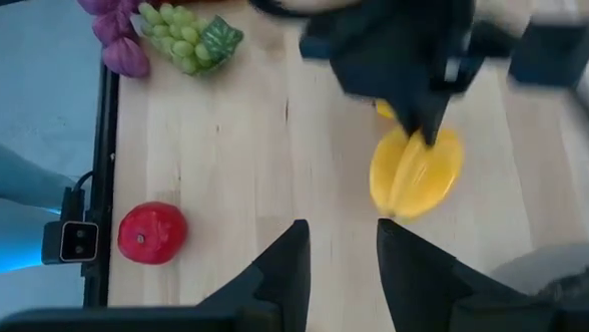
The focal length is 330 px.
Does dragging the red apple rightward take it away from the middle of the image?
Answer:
no
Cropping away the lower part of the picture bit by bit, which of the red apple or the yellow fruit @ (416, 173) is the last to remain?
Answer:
the yellow fruit
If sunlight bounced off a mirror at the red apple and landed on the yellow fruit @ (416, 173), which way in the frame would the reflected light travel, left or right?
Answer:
right
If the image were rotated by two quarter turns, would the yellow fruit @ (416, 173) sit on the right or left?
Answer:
left
